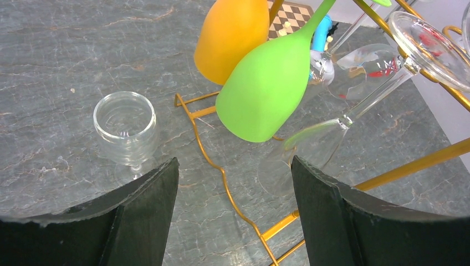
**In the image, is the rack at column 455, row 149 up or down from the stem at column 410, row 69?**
Down

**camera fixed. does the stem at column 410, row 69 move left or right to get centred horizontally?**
Left

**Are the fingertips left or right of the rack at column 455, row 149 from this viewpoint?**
Left

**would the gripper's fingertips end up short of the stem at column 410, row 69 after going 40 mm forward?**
Yep

